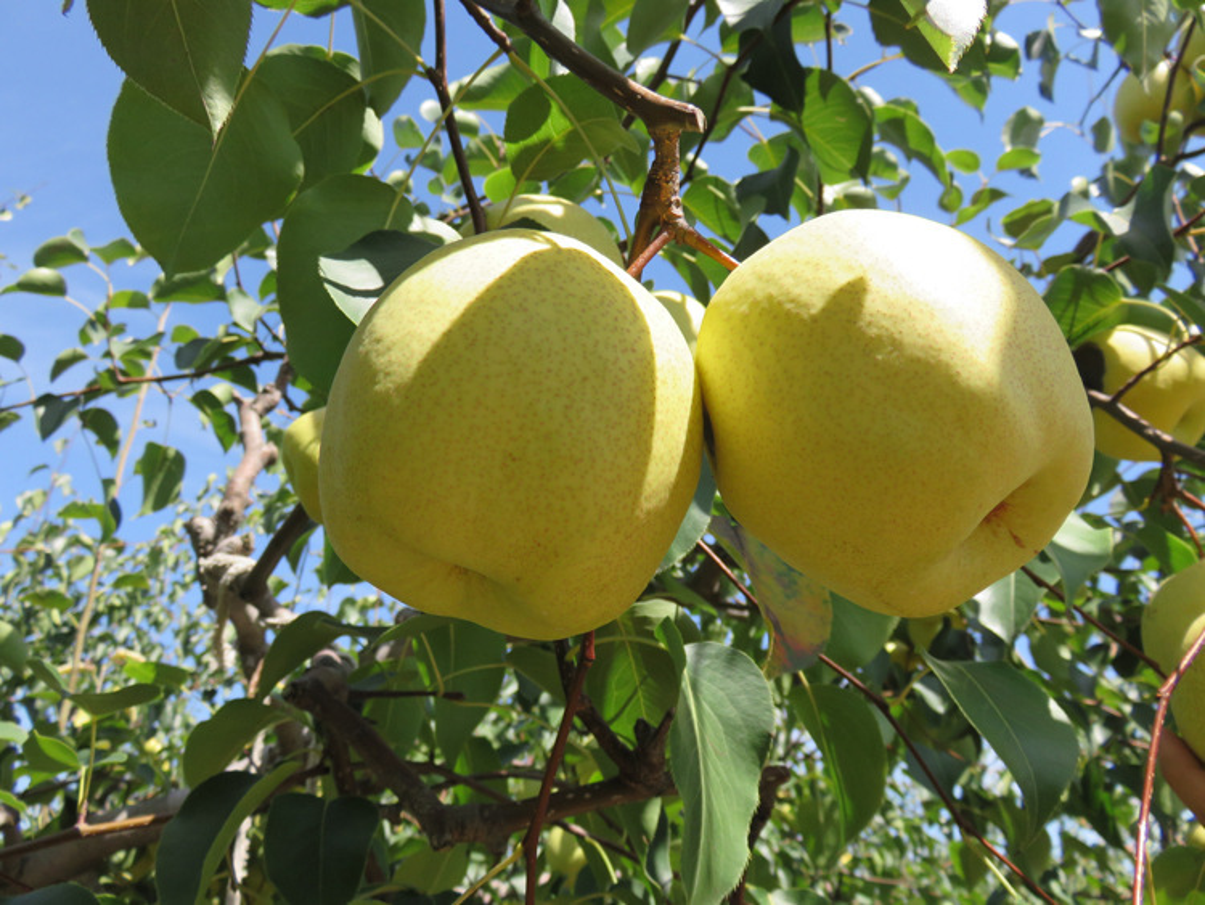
* **the green leaf at <304, 253> or point <437, 314> nearer camera:** point <437, 314>
* **the yellow pear at <513, 438> distance from viewpoint:** 24 centimetres
* **point <458, 483> depth:** 24 centimetres
* **deeper of point <903, 393> and point <172, 246>:** point <172, 246>
* **distance from point <903, 393> to point <172, 246>:** 19 centimetres
